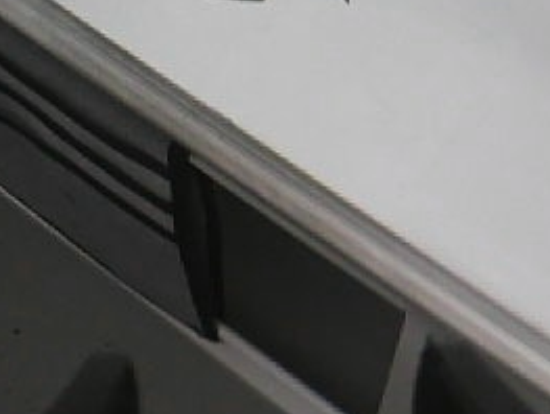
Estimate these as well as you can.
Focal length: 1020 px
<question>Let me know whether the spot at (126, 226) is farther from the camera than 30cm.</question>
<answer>Yes.</answer>
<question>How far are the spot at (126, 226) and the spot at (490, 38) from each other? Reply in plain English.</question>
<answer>Straight line: 38.2cm.</answer>
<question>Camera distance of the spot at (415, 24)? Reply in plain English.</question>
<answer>Roughly 32.7cm.</answer>
